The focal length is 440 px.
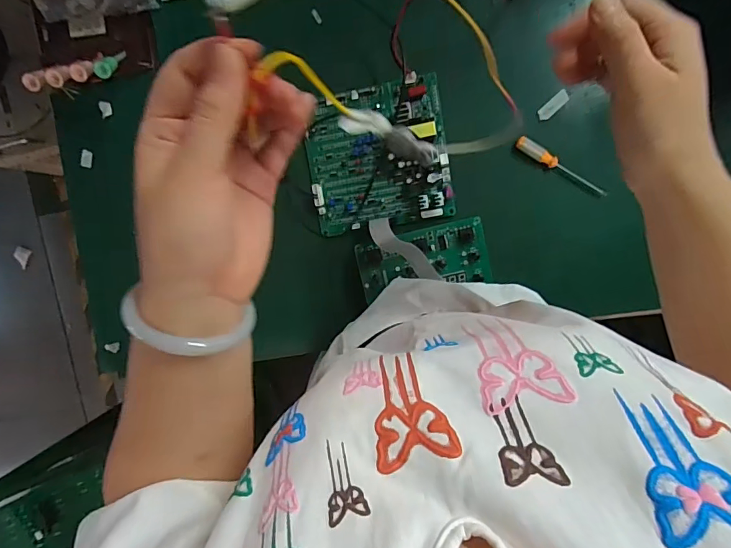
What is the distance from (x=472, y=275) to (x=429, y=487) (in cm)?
39.9

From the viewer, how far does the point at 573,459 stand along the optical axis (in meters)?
0.20

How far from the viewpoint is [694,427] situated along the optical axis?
0.20 metres

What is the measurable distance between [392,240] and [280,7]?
0.33m

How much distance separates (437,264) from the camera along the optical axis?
568mm

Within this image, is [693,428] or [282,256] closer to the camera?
[693,428]

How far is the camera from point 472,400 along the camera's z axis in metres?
0.23

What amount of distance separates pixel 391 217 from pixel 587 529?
448 mm

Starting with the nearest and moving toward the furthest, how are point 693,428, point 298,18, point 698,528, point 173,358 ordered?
point 698,528
point 693,428
point 173,358
point 298,18

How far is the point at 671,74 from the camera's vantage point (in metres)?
0.24

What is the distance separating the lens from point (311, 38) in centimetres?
57.1

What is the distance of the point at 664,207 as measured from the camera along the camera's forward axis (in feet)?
0.92

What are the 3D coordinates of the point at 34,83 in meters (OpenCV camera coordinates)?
(-0.393, -0.226, 0.518)

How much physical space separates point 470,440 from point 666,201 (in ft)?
0.64

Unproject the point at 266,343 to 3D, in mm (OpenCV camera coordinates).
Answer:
(-131, 92, 580)

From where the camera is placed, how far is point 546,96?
542 millimetres

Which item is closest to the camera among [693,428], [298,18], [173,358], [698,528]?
[698,528]

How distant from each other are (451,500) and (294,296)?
419 mm

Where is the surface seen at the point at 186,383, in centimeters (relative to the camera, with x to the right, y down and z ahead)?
(-10.1, 6.2, 24.7)

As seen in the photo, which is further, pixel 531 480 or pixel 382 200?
pixel 382 200

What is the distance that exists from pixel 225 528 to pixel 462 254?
1.418ft

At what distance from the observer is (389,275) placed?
0.57m

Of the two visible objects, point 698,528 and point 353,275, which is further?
point 353,275
